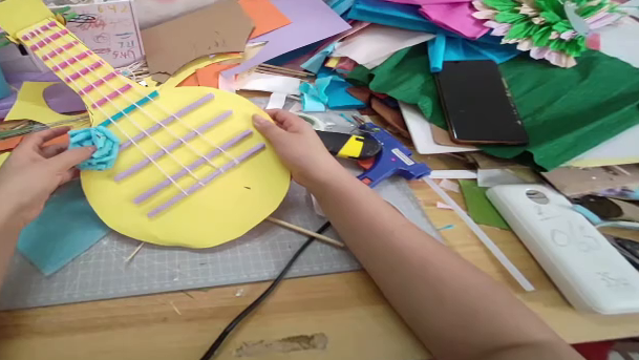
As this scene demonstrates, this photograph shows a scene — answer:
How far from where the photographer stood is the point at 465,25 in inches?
18.38

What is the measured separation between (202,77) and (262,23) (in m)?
0.14

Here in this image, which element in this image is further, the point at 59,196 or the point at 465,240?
the point at 465,240

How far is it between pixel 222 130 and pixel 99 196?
15.2 cm

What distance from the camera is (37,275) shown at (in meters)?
0.29

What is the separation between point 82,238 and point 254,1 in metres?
0.49

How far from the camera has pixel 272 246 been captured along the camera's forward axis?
1.209 feet

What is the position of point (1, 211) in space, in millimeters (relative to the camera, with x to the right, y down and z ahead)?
(-233, 39, 210)

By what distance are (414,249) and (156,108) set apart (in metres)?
0.29

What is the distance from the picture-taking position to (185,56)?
429 millimetres

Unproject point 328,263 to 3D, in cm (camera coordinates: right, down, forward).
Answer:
(0.3, 10.3, 37.8)

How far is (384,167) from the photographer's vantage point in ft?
1.41

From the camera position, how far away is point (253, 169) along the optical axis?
35.0cm

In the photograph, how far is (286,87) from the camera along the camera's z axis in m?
0.48

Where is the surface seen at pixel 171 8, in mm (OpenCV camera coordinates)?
(-227, -361, 438)

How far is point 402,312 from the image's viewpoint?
351mm

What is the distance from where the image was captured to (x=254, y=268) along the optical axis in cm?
35.3

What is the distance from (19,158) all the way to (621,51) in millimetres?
753

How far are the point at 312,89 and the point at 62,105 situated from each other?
353mm
